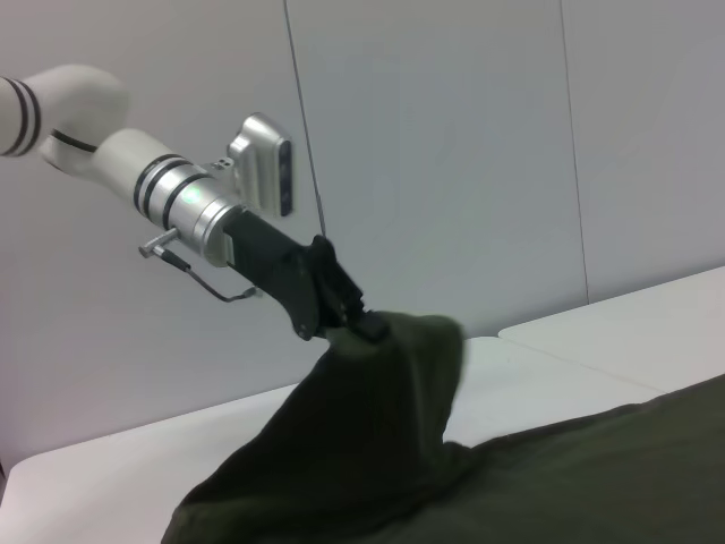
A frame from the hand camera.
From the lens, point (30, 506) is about 0.630 metres away.
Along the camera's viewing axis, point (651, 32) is 1.006 metres out.
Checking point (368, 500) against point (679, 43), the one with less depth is point (368, 500).
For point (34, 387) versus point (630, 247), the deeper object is point (630, 247).
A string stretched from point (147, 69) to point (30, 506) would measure 0.452 metres.
